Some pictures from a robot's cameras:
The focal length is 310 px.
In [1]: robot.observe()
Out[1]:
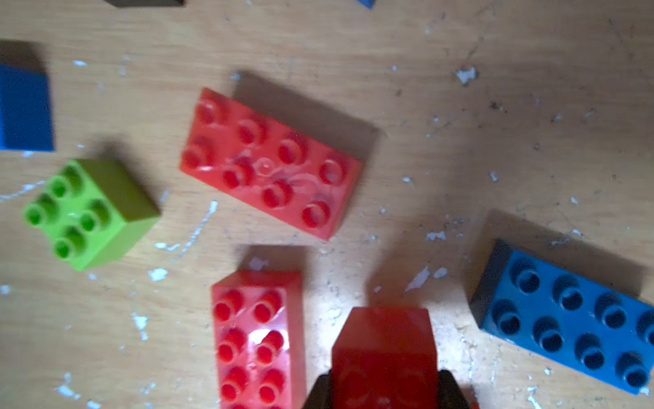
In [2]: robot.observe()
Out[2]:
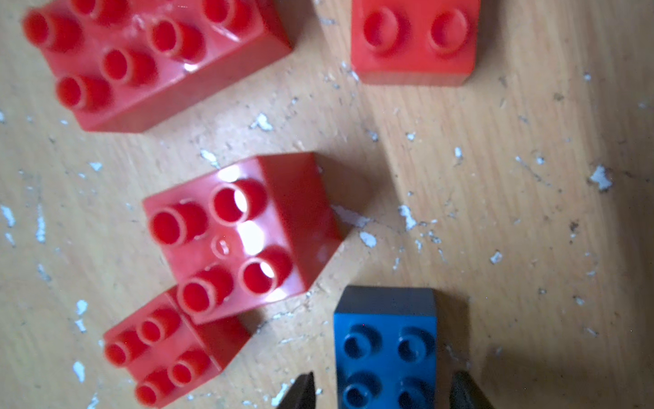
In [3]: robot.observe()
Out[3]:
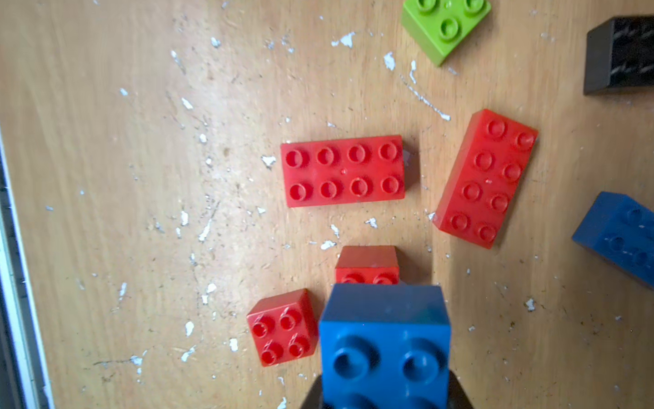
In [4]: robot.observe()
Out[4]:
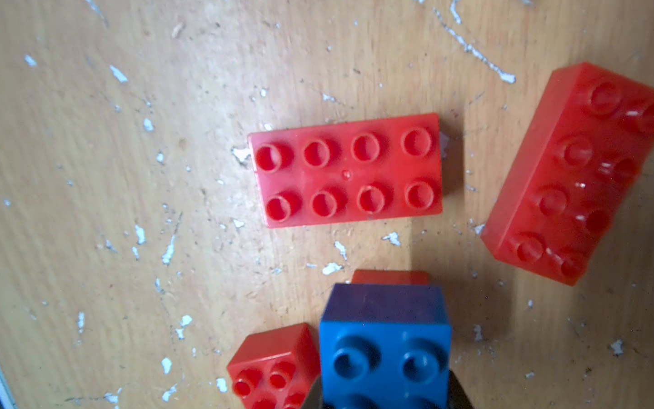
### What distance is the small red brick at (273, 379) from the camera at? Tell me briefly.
Estimated at 0.129m.

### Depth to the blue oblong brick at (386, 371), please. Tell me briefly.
0.072m.

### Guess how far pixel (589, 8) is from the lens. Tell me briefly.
Maybe 0.090m.

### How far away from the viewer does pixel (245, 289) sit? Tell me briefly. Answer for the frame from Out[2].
Roughly 0.071m.

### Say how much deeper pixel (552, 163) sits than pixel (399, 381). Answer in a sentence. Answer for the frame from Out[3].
My estimate is 0.087m.

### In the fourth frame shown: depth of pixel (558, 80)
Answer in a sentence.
The camera is 0.091m from pixel (558, 80).

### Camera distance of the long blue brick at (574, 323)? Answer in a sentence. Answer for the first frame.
It's 0.098m away.

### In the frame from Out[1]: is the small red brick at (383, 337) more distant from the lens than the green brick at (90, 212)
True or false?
False.

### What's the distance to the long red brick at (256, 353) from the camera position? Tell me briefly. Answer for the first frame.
Roughly 0.125m from the viewpoint.

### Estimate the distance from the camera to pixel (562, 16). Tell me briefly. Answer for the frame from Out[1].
Close to 0.106m.

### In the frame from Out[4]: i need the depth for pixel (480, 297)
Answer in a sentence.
It's about 0.122m away.

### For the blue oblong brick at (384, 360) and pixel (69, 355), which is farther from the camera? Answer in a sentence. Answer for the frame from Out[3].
My answer is pixel (69, 355).

